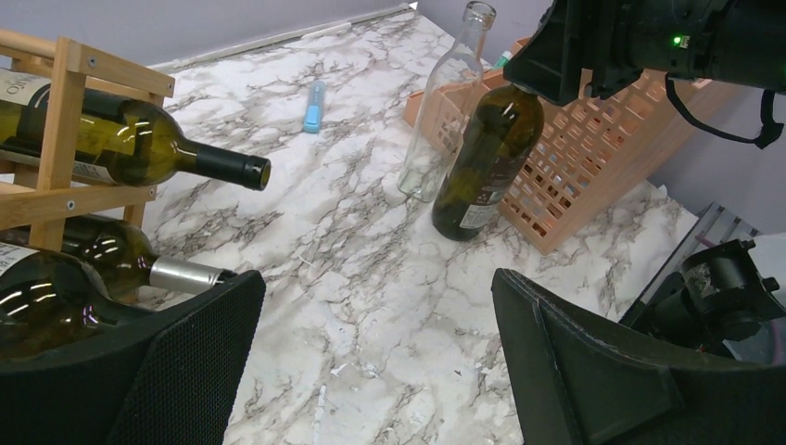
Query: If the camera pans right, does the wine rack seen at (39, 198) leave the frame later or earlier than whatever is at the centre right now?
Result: earlier
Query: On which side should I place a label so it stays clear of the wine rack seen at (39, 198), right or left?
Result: right
